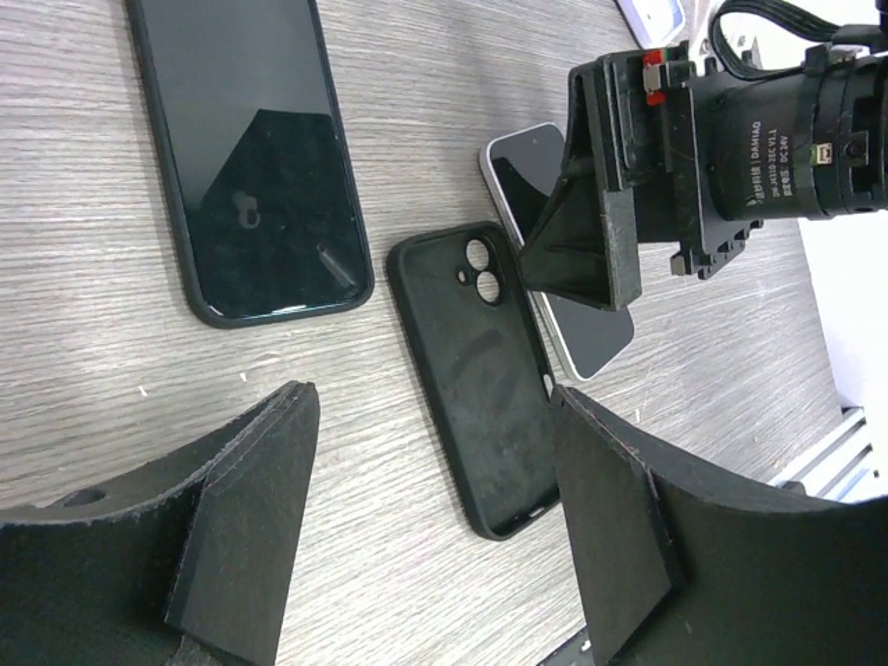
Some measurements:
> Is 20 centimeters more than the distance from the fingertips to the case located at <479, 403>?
yes
